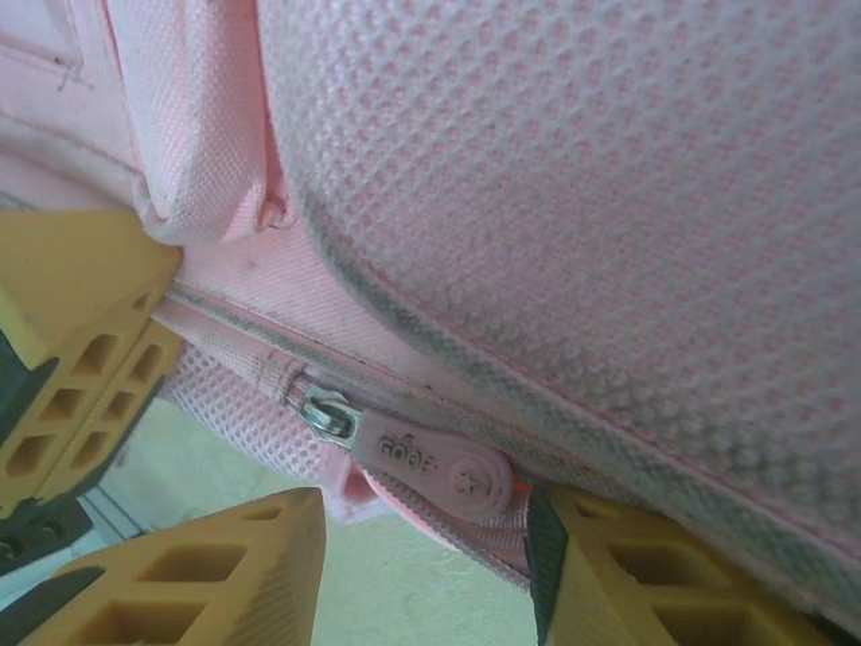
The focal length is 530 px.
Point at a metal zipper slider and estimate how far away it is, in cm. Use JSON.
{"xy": [464, 477], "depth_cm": 9.5}
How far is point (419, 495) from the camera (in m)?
0.10
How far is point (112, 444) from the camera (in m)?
0.13
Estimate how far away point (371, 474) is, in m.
0.10
